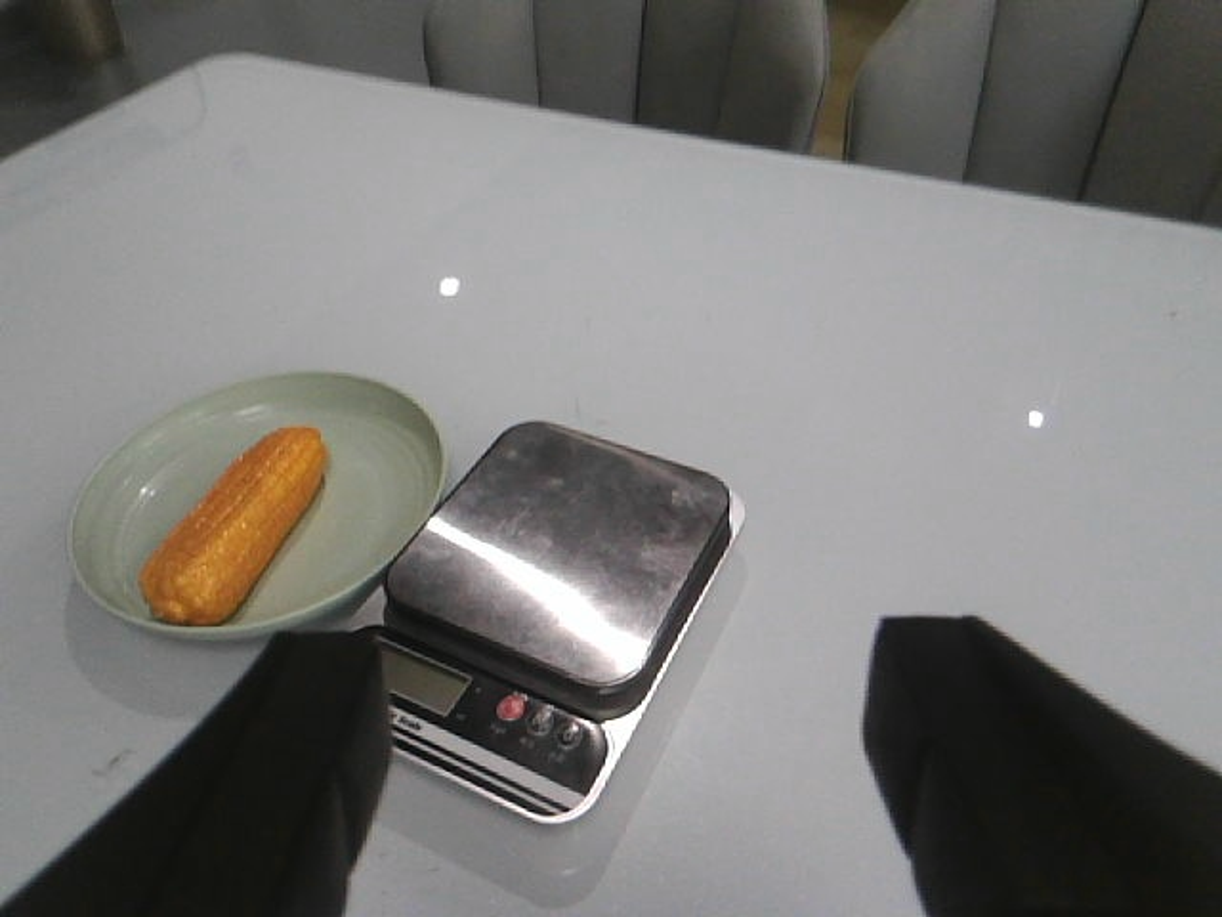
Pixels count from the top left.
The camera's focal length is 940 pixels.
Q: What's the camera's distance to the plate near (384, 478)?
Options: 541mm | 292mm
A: 541mm
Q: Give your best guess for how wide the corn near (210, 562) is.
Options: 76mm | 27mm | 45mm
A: 45mm
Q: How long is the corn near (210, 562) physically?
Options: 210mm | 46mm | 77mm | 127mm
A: 127mm
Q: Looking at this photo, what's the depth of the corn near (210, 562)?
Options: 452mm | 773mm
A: 452mm
